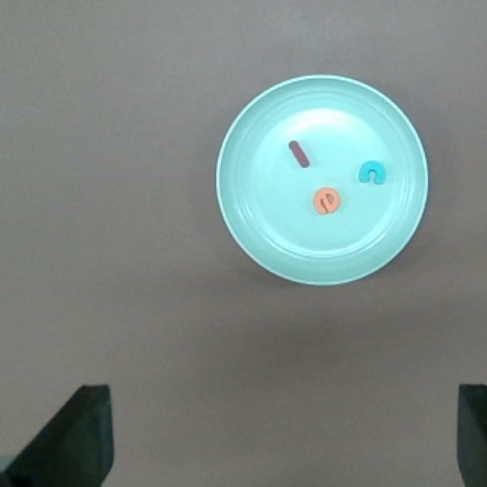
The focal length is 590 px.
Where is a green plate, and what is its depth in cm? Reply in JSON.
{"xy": [316, 135], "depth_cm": 56.3}
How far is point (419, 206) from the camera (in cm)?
55.1
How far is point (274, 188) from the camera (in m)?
0.56
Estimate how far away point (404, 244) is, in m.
0.55
